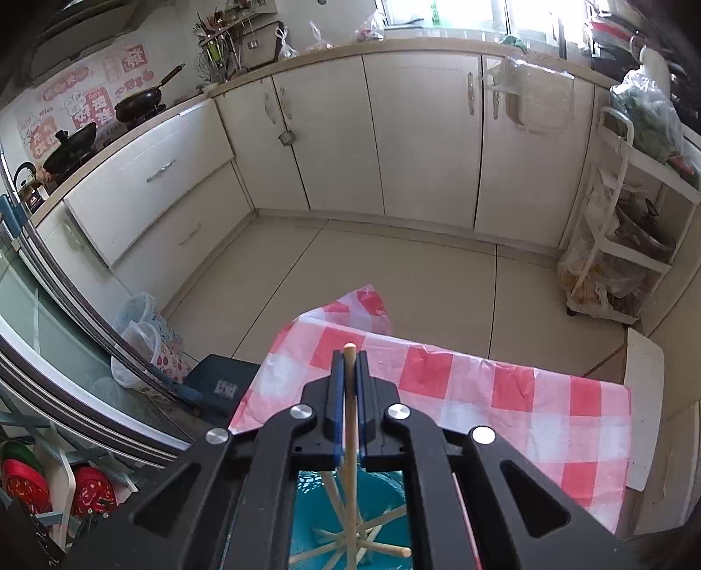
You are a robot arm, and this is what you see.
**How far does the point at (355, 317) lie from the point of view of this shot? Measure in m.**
approx. 0.438 metres

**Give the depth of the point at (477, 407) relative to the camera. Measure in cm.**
approx. 25.0 centimetres

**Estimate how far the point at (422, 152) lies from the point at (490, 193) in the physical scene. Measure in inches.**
approx. 10.8 inches

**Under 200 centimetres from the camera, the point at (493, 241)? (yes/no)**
yes

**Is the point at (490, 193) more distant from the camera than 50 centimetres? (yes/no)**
yes

